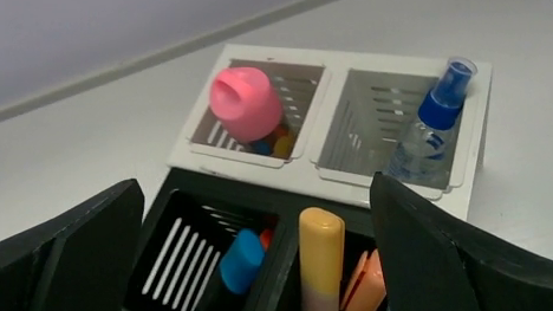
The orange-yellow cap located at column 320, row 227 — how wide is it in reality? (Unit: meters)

Approx. 0.022m

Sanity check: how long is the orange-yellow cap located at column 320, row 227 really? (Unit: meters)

Approx. 0.043m

